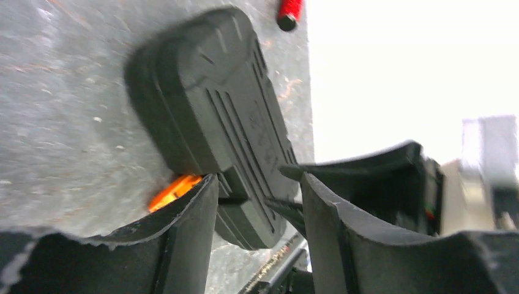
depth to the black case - 0.191 m.
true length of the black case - 0.226 m.
